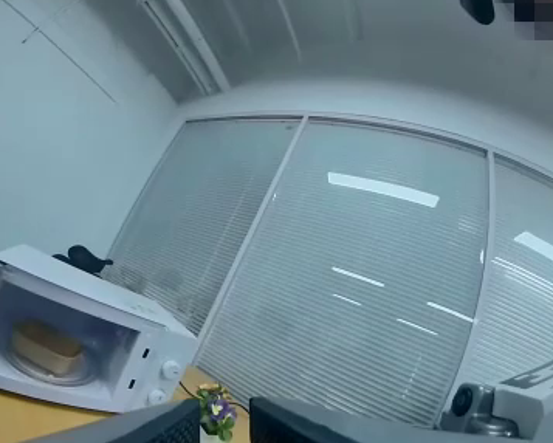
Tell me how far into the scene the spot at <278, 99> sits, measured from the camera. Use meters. 1.74 m
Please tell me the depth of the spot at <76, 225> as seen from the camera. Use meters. 1.29 m
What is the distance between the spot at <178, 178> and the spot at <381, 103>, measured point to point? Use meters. 1.43 m
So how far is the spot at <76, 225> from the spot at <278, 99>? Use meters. 1.70 m
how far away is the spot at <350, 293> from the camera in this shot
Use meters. 0.96 m
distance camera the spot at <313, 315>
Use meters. 0.95 m
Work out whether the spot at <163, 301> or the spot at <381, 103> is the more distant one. the spot at <381, 103>
